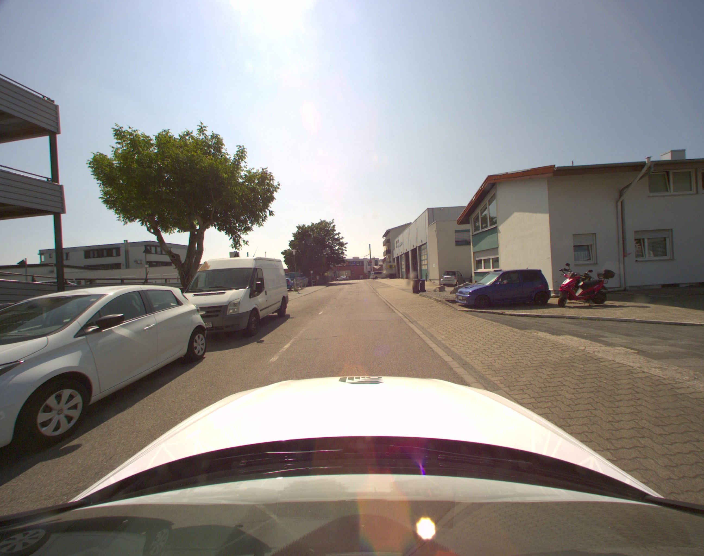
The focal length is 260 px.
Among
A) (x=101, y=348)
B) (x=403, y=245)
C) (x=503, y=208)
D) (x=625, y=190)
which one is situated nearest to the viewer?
(x=101, y=348)

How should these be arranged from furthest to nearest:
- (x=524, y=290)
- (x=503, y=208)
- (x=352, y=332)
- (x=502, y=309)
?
(x=503, y=208), (x=524, y=290), (x=502, y=309), (x=352, y=332)

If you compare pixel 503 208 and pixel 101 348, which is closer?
pixel 101 348

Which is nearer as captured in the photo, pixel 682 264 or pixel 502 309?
pixel 502 309

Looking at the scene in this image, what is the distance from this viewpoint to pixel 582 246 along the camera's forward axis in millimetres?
13776

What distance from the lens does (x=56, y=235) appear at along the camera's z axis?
996cm

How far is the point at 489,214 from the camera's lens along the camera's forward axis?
1943 centimetres

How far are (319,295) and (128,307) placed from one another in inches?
670

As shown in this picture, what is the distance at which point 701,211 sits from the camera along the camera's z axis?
1166cm

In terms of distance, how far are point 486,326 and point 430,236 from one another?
25.0m

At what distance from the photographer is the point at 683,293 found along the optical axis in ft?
31.6

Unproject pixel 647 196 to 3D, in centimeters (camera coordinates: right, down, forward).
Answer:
(1286, -347, 1166)

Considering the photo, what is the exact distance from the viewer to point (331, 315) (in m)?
10.2

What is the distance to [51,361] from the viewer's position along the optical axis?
264 centimetres

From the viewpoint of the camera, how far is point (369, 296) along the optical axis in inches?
724

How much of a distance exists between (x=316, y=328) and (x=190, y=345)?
3.43 metres

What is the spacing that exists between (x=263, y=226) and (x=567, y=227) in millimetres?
15970

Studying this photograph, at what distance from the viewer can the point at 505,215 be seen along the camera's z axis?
1506 cm

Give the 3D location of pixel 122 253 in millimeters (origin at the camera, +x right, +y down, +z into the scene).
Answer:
(-51019, -4848, 57317)

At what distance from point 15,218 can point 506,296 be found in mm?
19175

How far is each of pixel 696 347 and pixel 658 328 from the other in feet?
5.32

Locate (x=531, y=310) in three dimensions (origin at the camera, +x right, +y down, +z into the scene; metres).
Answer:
(5.71, 1.10, 8.62)

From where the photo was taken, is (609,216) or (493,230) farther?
(493,230)
